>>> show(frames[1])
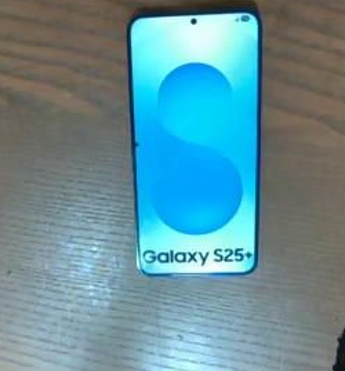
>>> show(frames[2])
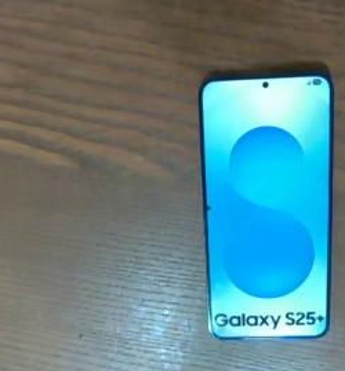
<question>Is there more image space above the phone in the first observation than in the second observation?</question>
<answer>no</answer>
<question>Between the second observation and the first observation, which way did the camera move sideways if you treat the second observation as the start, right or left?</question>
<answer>right</answer>
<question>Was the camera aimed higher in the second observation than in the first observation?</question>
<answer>yes</answer>
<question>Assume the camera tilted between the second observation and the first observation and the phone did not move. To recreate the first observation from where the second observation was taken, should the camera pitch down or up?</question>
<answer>down</answer>
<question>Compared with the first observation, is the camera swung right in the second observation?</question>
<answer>no</answer>
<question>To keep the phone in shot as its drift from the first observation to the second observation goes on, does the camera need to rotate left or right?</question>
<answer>right</answer>
